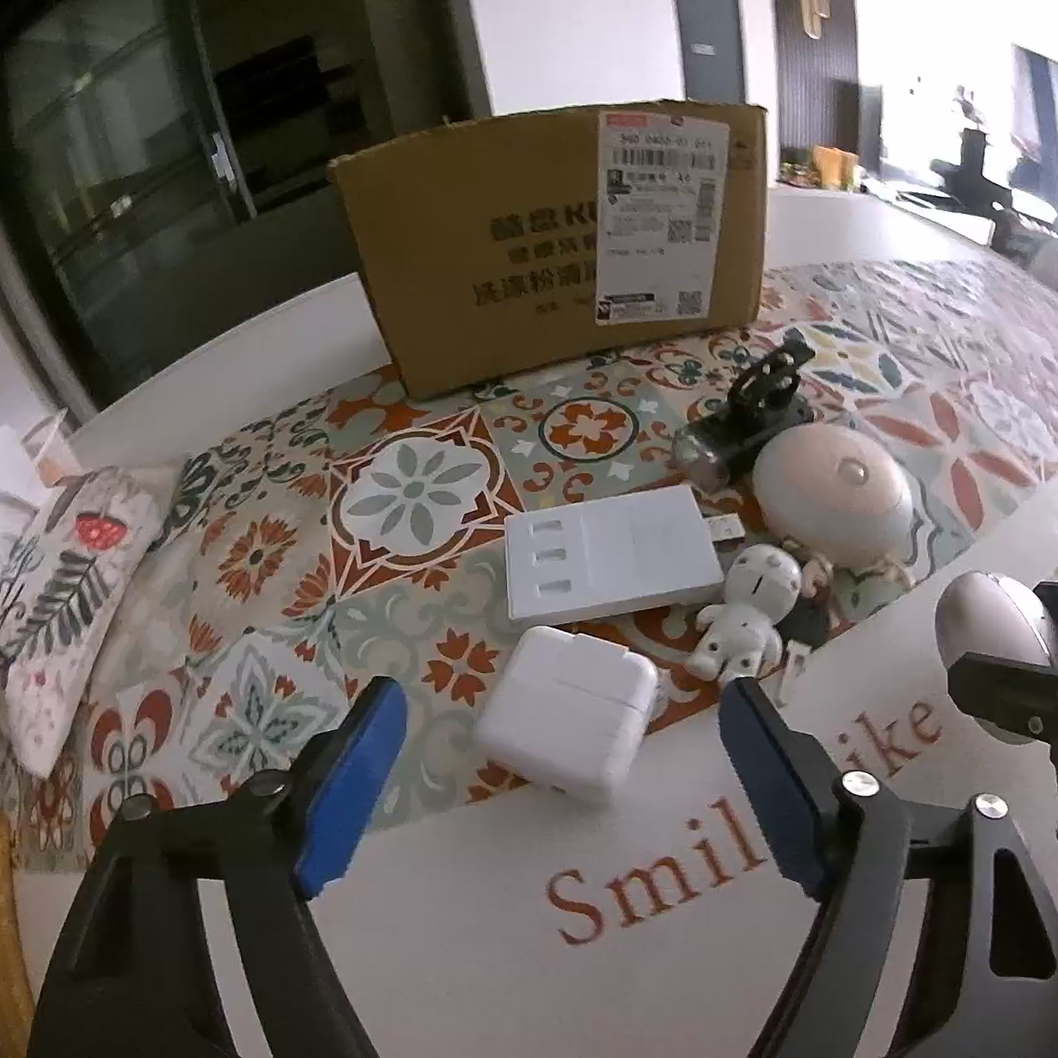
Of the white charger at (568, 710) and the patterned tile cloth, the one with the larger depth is the patterned tile cloth.
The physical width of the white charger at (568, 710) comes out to 1.7 inches.
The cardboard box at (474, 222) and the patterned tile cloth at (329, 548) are 6.9 inches apart.
